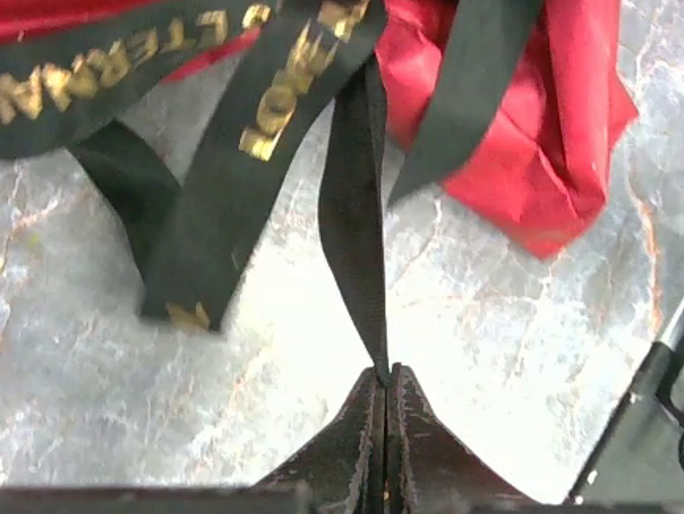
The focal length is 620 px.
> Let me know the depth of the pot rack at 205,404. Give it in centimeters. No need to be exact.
This photo doesn't show any pot rack.
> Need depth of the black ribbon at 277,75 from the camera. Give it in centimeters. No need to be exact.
It's 18 cm away.
